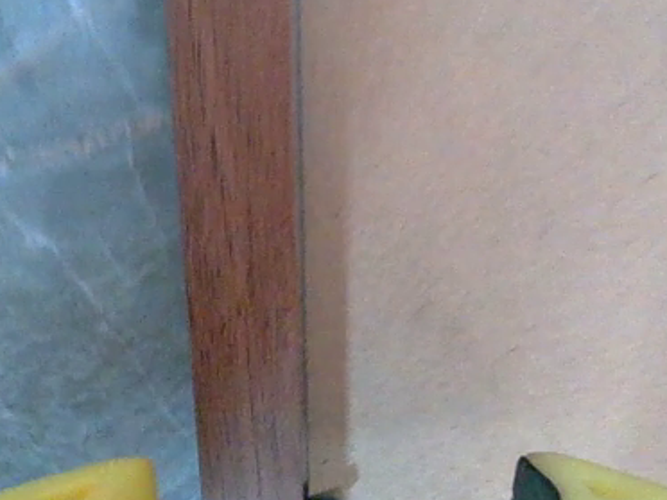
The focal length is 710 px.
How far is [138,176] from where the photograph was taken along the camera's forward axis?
10.2cm

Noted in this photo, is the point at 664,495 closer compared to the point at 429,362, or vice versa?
the point at 664,495

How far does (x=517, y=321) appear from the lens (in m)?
0.118

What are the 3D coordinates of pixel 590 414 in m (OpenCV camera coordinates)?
(0.046, 0.029, 0.126)

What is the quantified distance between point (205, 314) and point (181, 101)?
0.030m

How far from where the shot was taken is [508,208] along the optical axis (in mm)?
111

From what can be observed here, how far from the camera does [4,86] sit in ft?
0.315

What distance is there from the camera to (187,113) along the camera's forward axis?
0.292 ft

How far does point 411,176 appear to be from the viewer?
4.23 inches

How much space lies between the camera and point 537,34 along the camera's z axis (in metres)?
0.102

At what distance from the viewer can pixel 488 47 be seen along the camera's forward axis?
0.102 m

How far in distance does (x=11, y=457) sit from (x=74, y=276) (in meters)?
0.034

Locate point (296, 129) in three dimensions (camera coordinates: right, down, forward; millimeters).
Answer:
(-5, -16, 93)

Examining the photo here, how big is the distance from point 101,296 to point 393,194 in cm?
4.7

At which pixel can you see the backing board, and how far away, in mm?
[605,122], 108 mm

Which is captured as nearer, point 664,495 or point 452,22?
point 664,495

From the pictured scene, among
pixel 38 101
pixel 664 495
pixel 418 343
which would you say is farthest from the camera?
pixel 418 343
